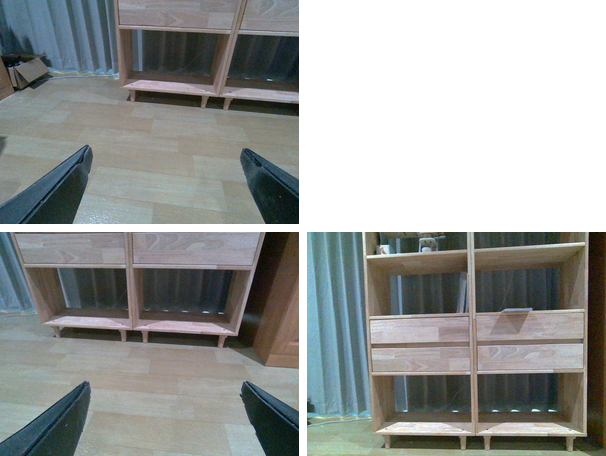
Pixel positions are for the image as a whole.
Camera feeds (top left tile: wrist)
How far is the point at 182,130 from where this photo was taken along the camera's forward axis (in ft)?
3.205

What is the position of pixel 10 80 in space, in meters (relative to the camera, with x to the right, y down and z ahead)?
(-0.949, -0.234, 1.262)

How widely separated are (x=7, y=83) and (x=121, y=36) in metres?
0.851

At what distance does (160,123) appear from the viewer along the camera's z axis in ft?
3.364

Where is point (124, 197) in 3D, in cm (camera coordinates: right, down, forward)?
(-9.1, 29.8, 67.0)

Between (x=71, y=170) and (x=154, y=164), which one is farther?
(x=154, y=164)

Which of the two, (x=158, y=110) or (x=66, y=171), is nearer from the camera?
(x=66, y=171)

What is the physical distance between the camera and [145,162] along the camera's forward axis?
0.810 metres

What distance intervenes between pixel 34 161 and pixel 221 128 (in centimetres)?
91.5

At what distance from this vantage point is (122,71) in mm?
1162

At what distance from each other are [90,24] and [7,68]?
628 mm

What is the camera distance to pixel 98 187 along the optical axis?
2.296 feet

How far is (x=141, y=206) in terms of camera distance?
0.638 metres

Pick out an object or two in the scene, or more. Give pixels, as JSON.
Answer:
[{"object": "open cardboard box", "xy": [27, 70]}]

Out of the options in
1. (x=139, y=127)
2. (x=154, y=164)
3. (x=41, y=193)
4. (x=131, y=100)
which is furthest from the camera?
(x=131, y=100)

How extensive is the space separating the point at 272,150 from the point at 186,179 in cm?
45.4

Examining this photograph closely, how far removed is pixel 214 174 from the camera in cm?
75.9

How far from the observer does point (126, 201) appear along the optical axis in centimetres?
65.4
